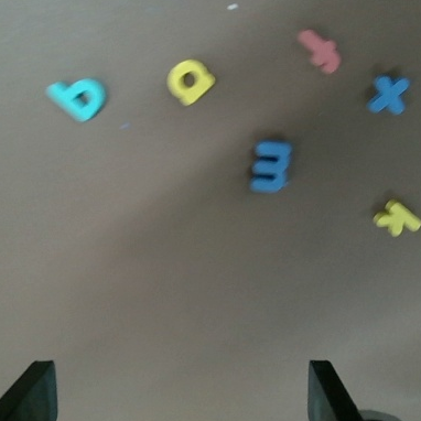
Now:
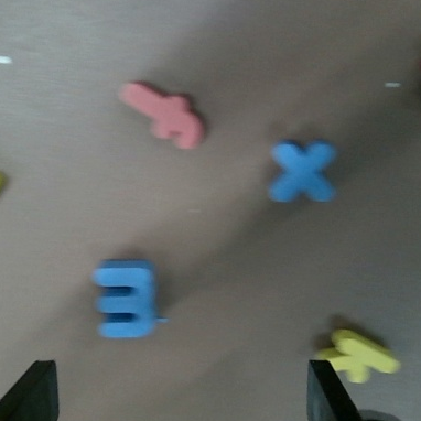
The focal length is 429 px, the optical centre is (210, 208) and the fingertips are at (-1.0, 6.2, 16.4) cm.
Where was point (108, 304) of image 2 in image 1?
[261, 168]
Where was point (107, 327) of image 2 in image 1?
[257, 183]
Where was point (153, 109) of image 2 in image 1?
[315, 47]
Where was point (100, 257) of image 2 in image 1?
[261, 137]
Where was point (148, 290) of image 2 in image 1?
[285, 161]
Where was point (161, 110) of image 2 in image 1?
[319, 48]
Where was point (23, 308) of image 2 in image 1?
[208, 166]
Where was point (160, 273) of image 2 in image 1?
[294, 151]
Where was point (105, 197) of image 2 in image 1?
[272, 98]
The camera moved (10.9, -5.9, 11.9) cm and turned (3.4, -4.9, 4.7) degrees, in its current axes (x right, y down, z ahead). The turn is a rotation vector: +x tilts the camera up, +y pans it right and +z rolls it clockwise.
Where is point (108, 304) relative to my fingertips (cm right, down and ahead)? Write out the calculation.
Same point in image 1: (261, 168)
Lens distortion: small
Without the rotation = (261, 168) rotated by (-3.4, 4.9, -4.7) degrees = (296, 188)
Parallax in x = 296 - 108 = 188 px
Pixels from centre = 296 - 210 = 86 px
Depth = (focal length × move right - pixels from centre × move ahead) / parallax = (429 × 10.9 - 86 × 11.9) / 188 = (4676.1 - 1023.4) / 188 = 3652.7 / 188 = 19.4 cm
Right of the camera = (x - centre x) × depth / focal length = (108 - 210) × 19.4 / 429 = -4.6 cm
Down from the camera = (y - centre y) × depth / focal length = (304 - 208) × 19.4 / 429 = 4.3 cm
Offset = (right, down, depth) - fingertips = (-4.6, 4.3, 19.4) - (-1.0, 6.2, 16.4) = (-3.6, -1.9, 3.0) cm
If I closed now, would that point be between the fingertips? no
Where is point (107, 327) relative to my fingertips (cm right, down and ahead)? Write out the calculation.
Same point in image 1: (257, 183)
Lens distortion: small
Without the rotation = (257, 183) rotated by (-3.4, 4.9, -4.7) degrees = (293, 203)
Parallax in x = 293 - 107 = 186 px
Pixels from centre = 293 - 210 = 83 px
Depth = (focal length × move right - pixels from centre × move ahead) / parallax = (429 × 10.9 - 83 × 11.9) / 186 = (4676.1 - 987.7) / 186 = 3688.4 / 186 = 19.8 cm
Right of the camera = (x - centre x) × depth / focal length = (107 - 210) × 19.8 / 429 = -4.8 cm
Down from the camera = (y - centre y) × depth / focal length = (327 - 208) × 19.8 / 429 = 5.5 cm
Offset = (right, down, depth) - fingertips = (-4.8, 5.5, 19.8) - (-1.0, 6.2, 16.4) = (-3.8, -0.7, 3.4) cm
If I closed now, would that point be between the fingertips? no
